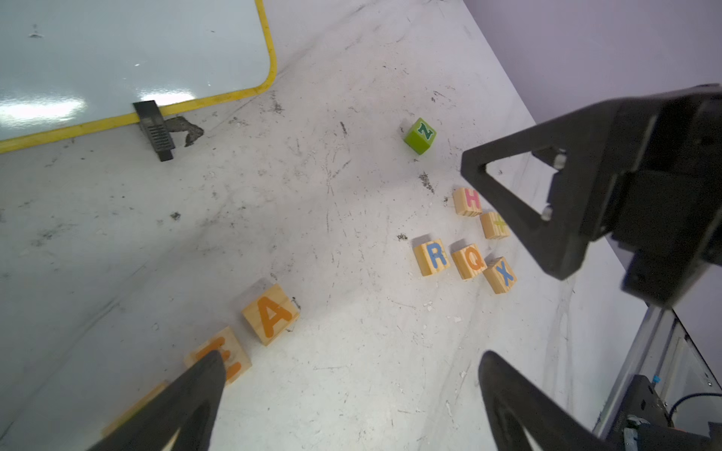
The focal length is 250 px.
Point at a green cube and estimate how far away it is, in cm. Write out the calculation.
Position in the image: (420, 135)
Edge pixels: (409, 126), (430, 146)
Apparent size = √((430 − 409)² + (146 − 126)²) = 29 px
Real size ≈ 3.4 cm
Depth = focal length × real size ÷ apparent size = 250 × 3.4 ÷ 29 = 29.3 cm
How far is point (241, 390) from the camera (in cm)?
17.4
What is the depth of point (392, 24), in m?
0.399
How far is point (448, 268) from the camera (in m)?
0.285
